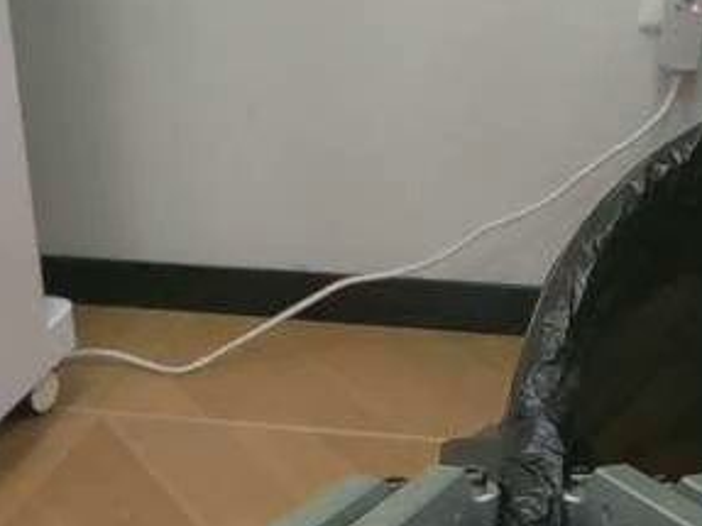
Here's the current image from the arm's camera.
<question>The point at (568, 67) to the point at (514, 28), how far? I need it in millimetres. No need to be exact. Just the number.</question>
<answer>69</answer>
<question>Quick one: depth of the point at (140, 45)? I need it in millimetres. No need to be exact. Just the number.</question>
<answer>1070</answer>
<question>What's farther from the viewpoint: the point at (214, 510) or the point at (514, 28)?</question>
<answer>point at (514, 28)</answer>
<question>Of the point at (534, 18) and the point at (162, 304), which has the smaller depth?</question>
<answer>point at (534, 18)</answer>
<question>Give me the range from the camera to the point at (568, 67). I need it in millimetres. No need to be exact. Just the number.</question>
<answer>975</answer>
